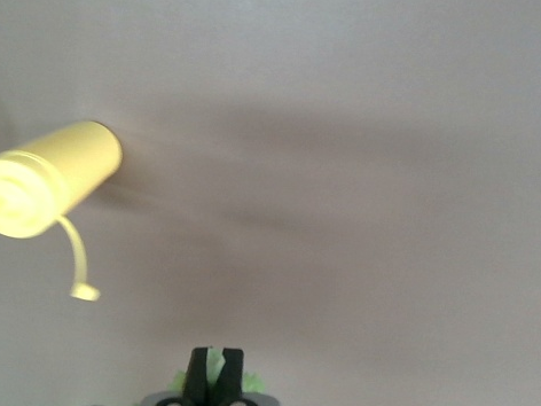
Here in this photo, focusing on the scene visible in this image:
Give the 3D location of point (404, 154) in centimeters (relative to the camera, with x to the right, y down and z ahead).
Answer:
(13.7, -5.0, 46.4)

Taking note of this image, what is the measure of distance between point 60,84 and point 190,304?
0.943ft

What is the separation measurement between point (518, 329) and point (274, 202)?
0.329 metres

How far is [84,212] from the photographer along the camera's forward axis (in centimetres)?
49.9

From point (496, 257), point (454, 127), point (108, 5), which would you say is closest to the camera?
point (108, 5)

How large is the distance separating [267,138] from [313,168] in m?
0.058

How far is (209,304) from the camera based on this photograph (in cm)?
53.4

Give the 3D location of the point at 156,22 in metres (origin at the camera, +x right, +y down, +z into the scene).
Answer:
(-0.111, -0.175, 0.429)

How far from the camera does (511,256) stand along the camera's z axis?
500 millimetres

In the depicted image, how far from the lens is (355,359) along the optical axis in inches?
21.83

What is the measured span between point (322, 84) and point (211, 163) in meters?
0.140

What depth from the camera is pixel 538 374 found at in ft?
1.812

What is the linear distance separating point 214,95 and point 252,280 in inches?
8.44

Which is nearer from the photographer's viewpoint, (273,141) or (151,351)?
(273,141)

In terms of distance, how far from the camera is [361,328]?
53.9 centimetres

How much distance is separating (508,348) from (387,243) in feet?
0.681

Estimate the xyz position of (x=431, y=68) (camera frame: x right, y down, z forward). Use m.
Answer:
(0.154, -0.129, 0.435)

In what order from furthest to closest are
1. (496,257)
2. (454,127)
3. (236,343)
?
(236,343), (496,257), (454,127)

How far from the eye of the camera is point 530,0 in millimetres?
414

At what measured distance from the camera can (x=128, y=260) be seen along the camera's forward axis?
0.518m

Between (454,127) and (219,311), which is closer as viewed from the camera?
(454,127)

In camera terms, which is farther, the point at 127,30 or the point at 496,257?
the point at 496,257

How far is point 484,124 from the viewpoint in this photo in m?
0.452
